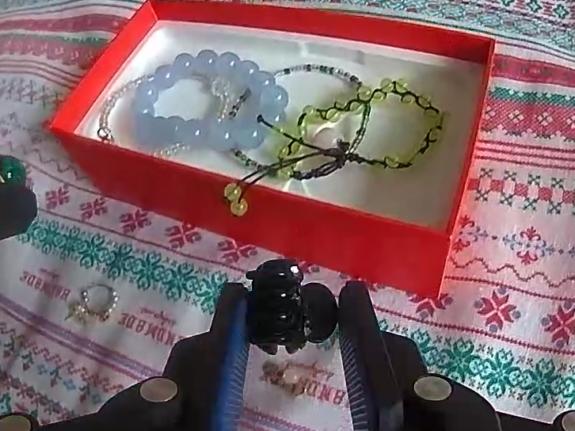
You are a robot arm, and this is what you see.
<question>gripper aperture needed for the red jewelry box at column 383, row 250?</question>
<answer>Something like 4.3 in.</answer>
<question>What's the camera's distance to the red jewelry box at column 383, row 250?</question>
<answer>Close to 6.6 in.</answer>
